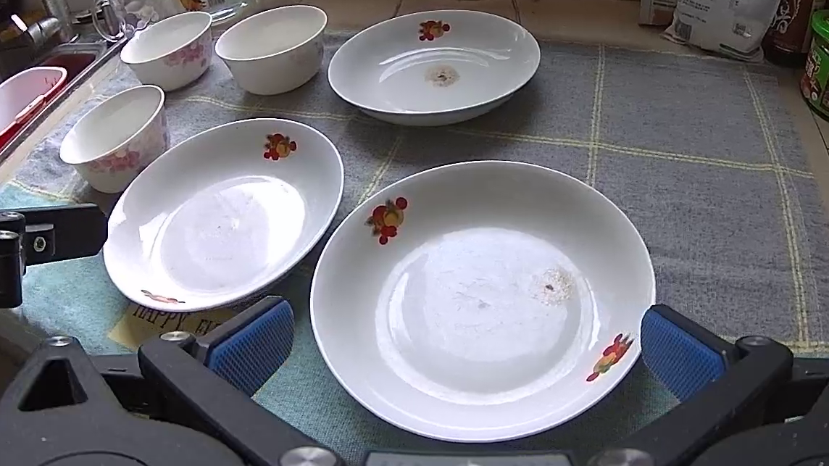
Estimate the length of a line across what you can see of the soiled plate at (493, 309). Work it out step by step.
Actual size ≈ 17.7 cm
Edge pixels: (311, 301), (653, 301)
Size in the image = 653 − 311 = 342 px
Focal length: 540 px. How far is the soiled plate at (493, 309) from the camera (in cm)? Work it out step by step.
Depth = focal length × actual size ÷ size in the image = 540 × 17.7 ÷ 342 = 27.9 cm
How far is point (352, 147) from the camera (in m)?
0.41
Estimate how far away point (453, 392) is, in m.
0.25
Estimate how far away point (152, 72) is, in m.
0.47
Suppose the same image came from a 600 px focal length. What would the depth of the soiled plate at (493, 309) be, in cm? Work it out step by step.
Depth = focal length × actual size ÷ size in the image = 600 × 17.7 ÷ 342 = 31.1 cm
